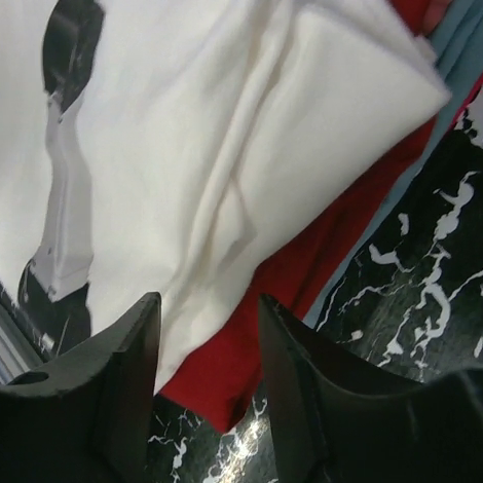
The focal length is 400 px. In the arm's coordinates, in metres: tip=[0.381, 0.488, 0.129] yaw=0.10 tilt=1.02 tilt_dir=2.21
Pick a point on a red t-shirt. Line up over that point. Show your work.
Red t-shirt: pixel (291, 279)
Spot straight below the gripper: (236, 297)
Offset right in the image ≈ 0.014 m
Offset up in the image ≈ 0.007 m
Image right, in the arm's axes = (cos(yaw), sin(yaw)) = (cos(0.10), sin(0.10)) = (0.995, 0.100)
Image up, in the arm's axes = (-sin(yaw), cos(yaw)) = (-0.100, 0.995)
Move = offset right × image right + offset up × image up = 0.014 × (0.995, 0.100) + 0.007 × (-0.100, 0.995) = (0.013, 0.008) m
Goal = tip + move = (0.381, 0.488) + (0.013, 0.008) = (0.394, 0.496) m
Length of the move = √(0.013² + 0.008²) = 0.015 m
Already lined up (within 0.02 m)? 0.015 < 0.02, so yes
